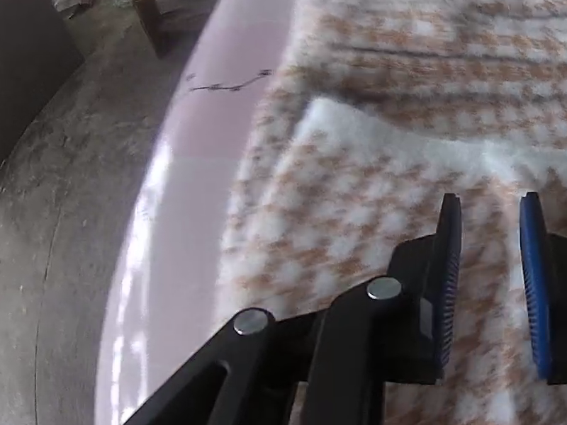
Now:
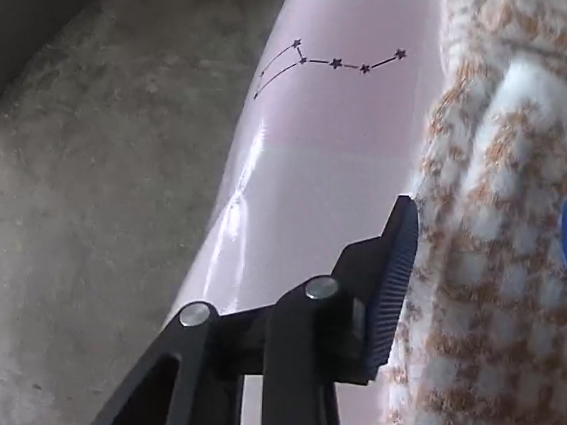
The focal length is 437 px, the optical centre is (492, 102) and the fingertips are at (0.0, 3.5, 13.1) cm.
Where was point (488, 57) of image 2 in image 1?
[308, 61]
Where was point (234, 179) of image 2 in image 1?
[141, 201]
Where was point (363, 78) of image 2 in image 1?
[235, 97]
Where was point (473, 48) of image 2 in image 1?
[297, 57]
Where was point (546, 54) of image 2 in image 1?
[362, 51]
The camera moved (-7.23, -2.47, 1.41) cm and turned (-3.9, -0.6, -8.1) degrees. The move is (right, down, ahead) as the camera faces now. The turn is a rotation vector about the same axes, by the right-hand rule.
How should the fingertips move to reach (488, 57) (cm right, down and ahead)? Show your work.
Match in image 1: (308, 61)
Lens distortion: too large to triangulate
Estimated depth ≈ 16.0 cm
Right of the camera = (x − centre x) × depth ÷ focal length = (488 − 492) × 16.0 ÷ 437 = -0.1 cm
Down from the camera = (y − centre y) × depth ÷ focal length = (57 − 102) × 16.0 ÷ 437 = -1.6 cm
From the fingertips = (right, down, depth) − fingertips = (-0.1, -1.6, 16.0) − (0.0, 3.5, 13.1) = (-0.1, -5.1, 2.9) cm
Between the fingers? no
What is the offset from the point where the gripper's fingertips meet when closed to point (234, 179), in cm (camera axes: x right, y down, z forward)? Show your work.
Match in image 1: (141, 201)
Lens distortion: too large to triangulate
Estimated depth ≈ 15.4 cm
Right of the camera ≈ -10.5 cm
Down from the camera ≈ 3.2 cm
From the fingertips = (right, down, depth) − fingertips = (-10.5, 3.2, 15.4) − (0.0, 3.5, 13.1) = (-10.5, -0.3, 2.3) cm
Between the fingers? no
